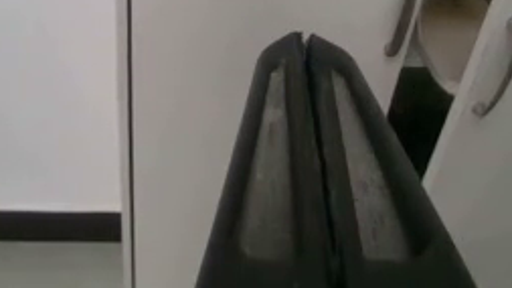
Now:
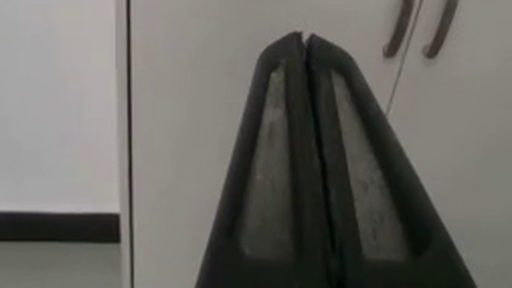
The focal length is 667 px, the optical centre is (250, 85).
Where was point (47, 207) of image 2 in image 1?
[48, 207]
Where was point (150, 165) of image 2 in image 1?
[151, 164]
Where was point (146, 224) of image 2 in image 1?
[147, 223]
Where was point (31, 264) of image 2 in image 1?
[32, 263]
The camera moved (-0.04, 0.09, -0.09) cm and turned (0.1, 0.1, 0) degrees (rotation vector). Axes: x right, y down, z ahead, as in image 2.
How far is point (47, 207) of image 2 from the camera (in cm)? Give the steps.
Match in image 1: (48, 207)
Lens distortion: small
Without the rotation = (48, 207) rotated by (-0.1, -0.1, 0) degrees = (47, 208)
Parallax in y = 208 - 207 = 1 px, too small to triangulate
Depth ≈ 105.7 cm
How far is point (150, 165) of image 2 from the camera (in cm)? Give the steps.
Match in image 1: (151, 164)
Lens distortion: small
Without the rotation = (151, 164) rotated by (-0.1, -0.1, 0) degrees = (150, 165)
Parallax in x = 150 - 150 = 0 px, too small to triangulate
Depth ≈ 62.2 cm
